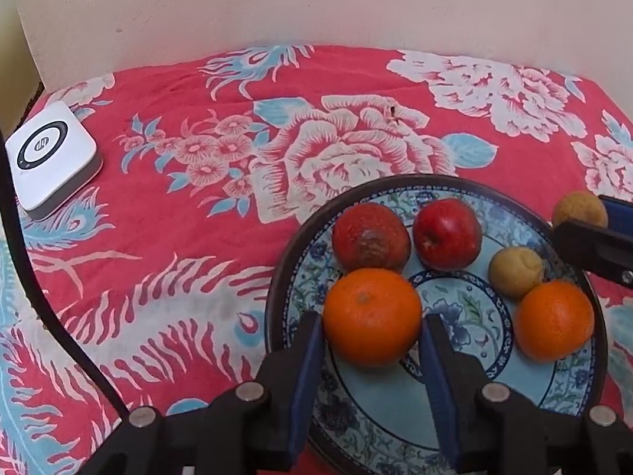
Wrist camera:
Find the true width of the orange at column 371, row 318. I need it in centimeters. Around 3.2 centimeters across.
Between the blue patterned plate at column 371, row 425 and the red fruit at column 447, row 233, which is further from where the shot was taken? That would be the red fruit.
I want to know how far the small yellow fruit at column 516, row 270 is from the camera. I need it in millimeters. 144 millimeters.
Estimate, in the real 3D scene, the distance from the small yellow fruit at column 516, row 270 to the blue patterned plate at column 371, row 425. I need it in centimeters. They're about 8.6 centimeters apart.
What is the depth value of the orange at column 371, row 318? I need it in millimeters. Looks like 110 millimeters.
